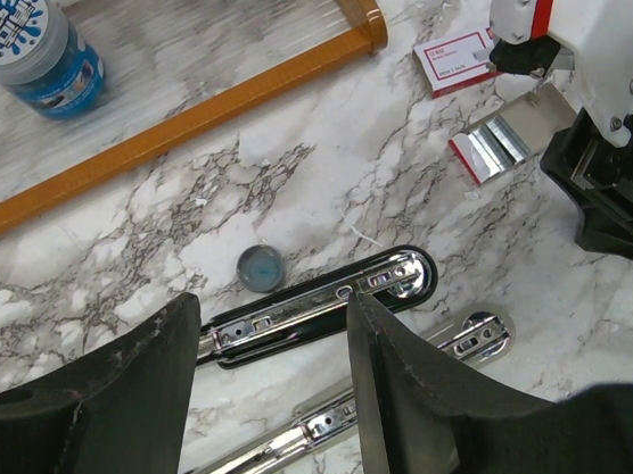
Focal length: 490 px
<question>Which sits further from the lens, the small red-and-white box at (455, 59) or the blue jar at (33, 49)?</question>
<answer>the small red-and-white box</answer>
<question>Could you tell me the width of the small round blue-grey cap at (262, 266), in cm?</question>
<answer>3.3 centimetres</answer>
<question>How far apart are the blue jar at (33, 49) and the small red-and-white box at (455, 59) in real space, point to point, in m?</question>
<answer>0.282 metres</answer>
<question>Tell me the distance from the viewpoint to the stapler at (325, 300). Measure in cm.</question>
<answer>31.2 centimetres</answer>
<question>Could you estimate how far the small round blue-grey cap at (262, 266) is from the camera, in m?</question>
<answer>0.332 metres</answer>
